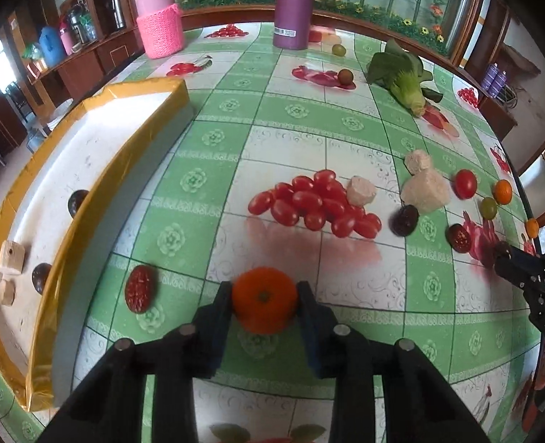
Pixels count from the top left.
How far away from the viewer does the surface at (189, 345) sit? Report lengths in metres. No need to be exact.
about 0.06 m
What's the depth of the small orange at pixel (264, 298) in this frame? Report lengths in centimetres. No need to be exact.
about 10 cm
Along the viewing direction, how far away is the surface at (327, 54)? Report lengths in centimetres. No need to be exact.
about 30 cm
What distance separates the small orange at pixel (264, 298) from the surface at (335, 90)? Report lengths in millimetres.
about 253 mm
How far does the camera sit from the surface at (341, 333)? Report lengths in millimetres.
about 72 mm
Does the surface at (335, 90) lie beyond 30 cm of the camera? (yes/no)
no
